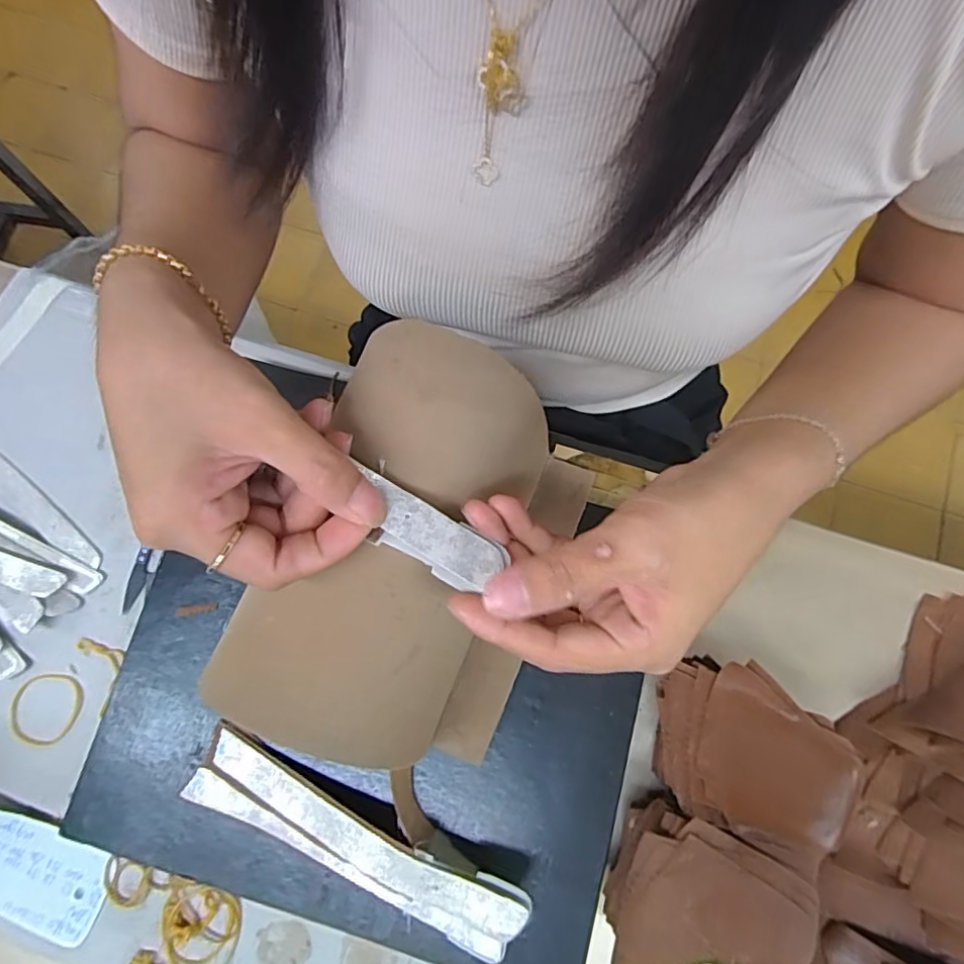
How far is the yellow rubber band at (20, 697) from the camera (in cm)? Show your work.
Opposite edges: (8, 709), (82, 709)
True size ≈ 4.7 cm
Size in the image = 82 − 8 = 74 px
Focal length ≈ 570 px
Distance = focal length × true size ÷ size in the image = 570 × 4.7 ÷ 74 = 36.2 cm
